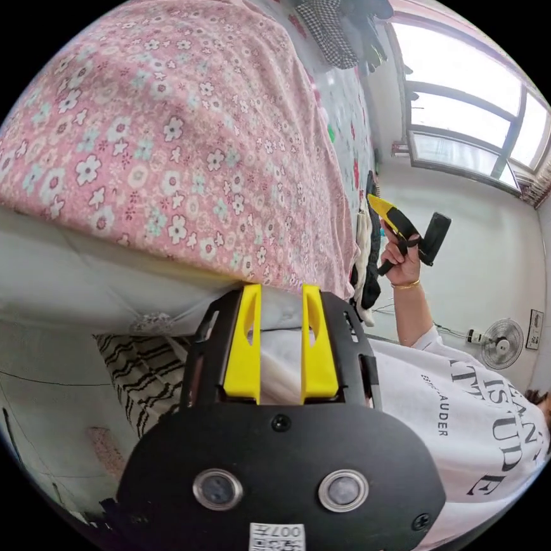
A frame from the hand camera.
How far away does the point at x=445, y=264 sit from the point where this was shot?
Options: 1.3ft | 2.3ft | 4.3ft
4.3ft
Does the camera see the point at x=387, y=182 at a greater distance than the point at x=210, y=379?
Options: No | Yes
Yes
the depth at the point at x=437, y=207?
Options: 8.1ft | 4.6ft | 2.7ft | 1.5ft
4.6ft
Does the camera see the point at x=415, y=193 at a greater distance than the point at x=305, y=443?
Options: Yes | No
Yes
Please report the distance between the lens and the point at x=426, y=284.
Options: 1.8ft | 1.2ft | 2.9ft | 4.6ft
4.6ft
